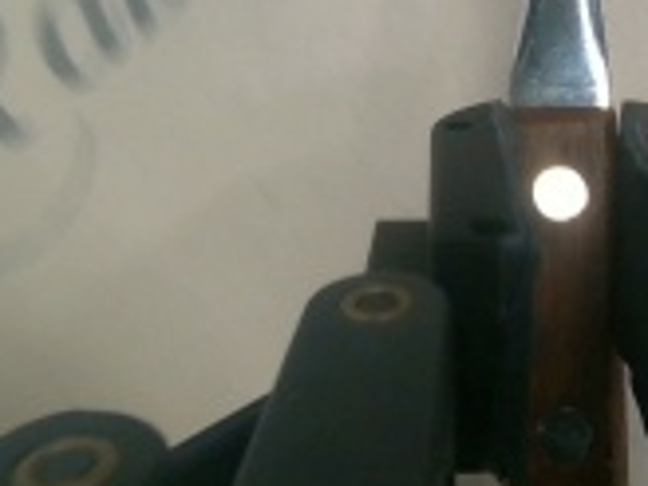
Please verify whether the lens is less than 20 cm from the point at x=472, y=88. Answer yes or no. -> yes
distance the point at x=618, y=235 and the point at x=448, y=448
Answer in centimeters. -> Around 3.9 cm.
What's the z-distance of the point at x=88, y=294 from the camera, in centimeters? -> About 12.3 cm from the camera.
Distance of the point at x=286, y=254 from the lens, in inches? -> Approximately 4.9 in.
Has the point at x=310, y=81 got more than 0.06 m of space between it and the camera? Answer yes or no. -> yes
